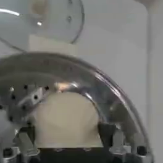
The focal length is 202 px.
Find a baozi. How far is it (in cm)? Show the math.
Pixel: (67, 116)
Endpoints: (34, 120), (99, 119)
Size in pixels = sqrt((99 - 34)^2 + (120 - 119)^2) = 65 px
Real size ≈ 6.3 cm
Distance = focal length * real size / size in pixels = 202 * 6.3 / 65 = 19.6 cm
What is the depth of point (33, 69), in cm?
29.7
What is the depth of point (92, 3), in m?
0.612
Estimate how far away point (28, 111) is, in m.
0.304
